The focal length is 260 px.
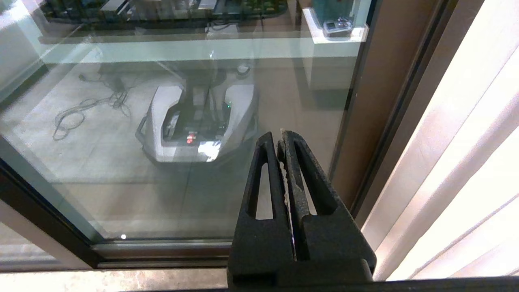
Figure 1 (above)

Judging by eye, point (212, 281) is one hundred ten centimetres from the camera.
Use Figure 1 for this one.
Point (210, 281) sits one hundred ten centimetres from the camera.
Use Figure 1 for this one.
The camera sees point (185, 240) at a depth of one hundred nine centimetres.
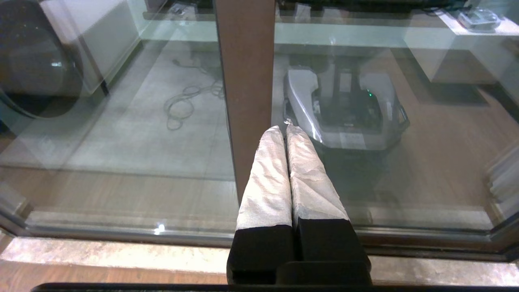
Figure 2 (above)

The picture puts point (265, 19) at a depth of seventeen centimetres.
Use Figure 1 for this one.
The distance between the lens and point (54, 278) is one hundred ten centimetres.
